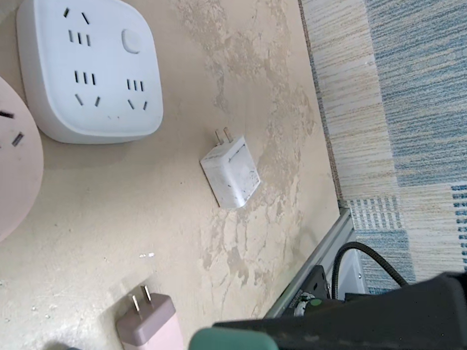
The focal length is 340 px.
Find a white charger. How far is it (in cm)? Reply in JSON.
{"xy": [230, 171], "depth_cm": 33.8}
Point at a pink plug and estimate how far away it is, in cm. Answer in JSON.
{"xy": [150, 333], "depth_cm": 24.7}
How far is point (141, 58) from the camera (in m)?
0.263
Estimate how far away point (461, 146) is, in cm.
56.7
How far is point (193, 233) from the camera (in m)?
0.331
